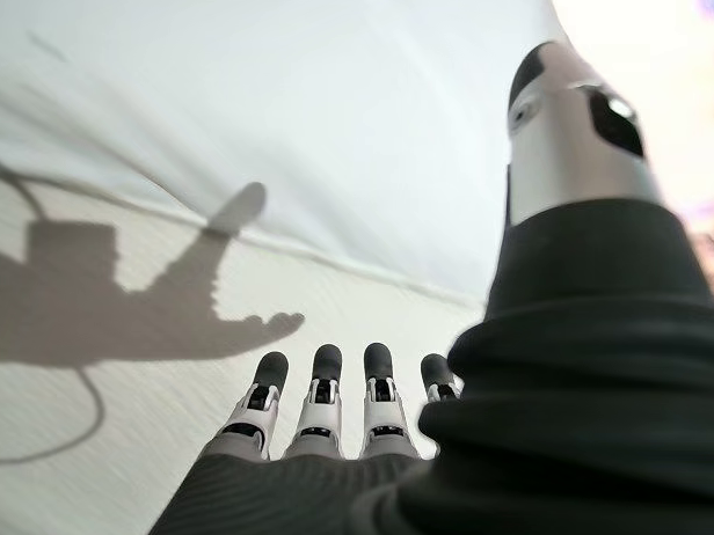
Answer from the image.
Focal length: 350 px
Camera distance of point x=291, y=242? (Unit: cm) 21.2
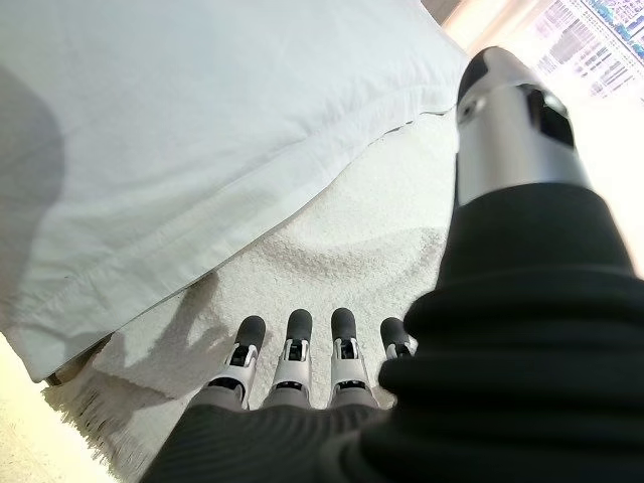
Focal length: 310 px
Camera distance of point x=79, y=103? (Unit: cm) 21.5
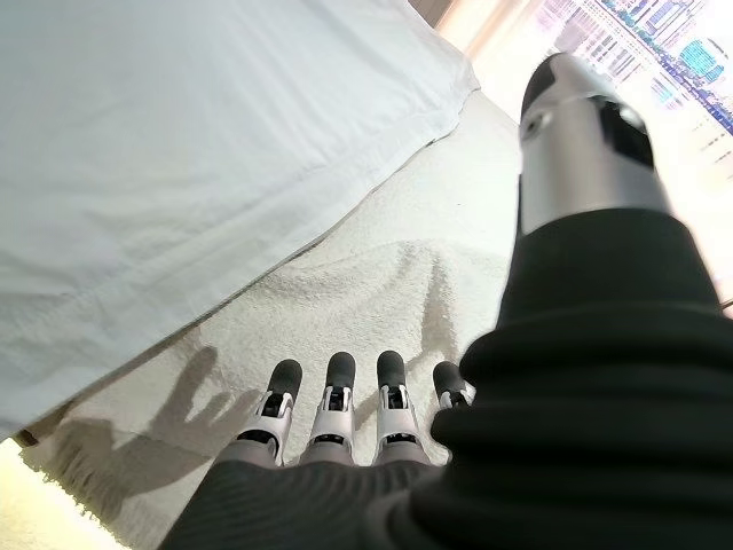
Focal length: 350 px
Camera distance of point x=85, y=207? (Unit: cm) 25.0
